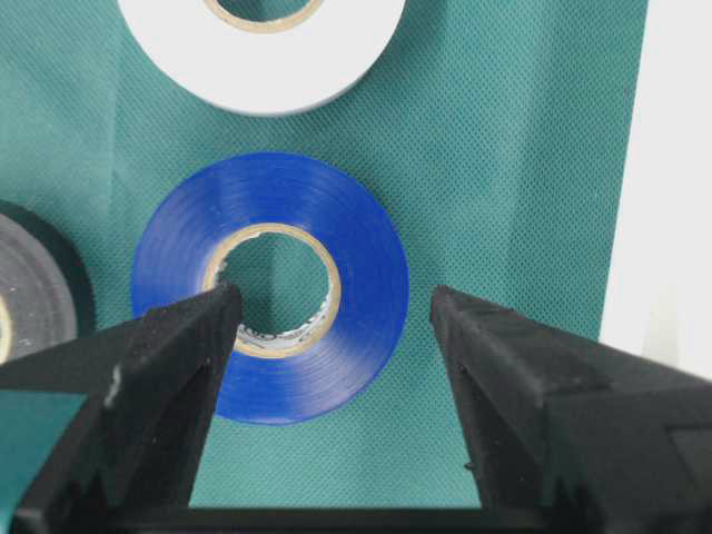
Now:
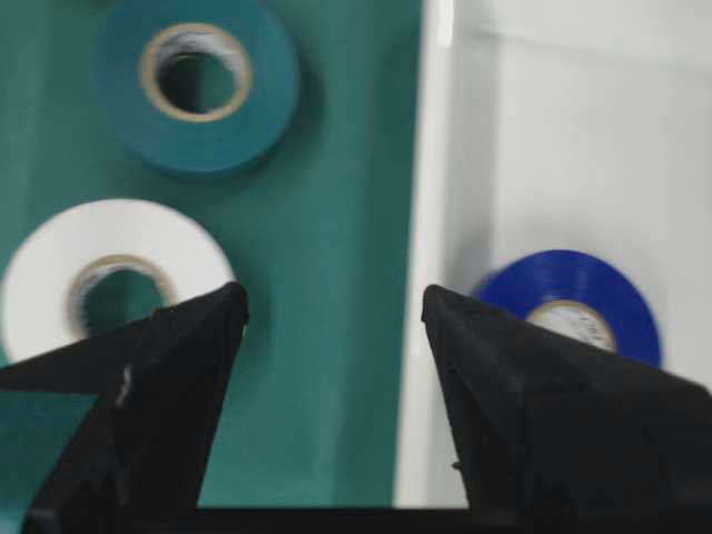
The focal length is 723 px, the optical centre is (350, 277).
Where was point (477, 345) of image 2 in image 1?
on the gripper
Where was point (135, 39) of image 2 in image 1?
out of view
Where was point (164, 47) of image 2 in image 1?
out of view
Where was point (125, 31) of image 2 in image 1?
out of view
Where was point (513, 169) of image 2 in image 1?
out of view
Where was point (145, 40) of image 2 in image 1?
out of view
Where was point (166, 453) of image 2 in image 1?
on the gripper
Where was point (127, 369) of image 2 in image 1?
on the gripper
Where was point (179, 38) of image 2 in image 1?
out of view
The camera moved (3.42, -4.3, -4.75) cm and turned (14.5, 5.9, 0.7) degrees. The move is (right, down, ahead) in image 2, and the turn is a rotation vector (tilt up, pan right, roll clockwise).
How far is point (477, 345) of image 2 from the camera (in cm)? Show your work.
Match in image 1: it moves with the camera, so can't triangulate
Depth ~ 11.4 cm
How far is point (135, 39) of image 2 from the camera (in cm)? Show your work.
Match in image 1: out of view, so can't triangulate
Depth ~ 25.6 cm
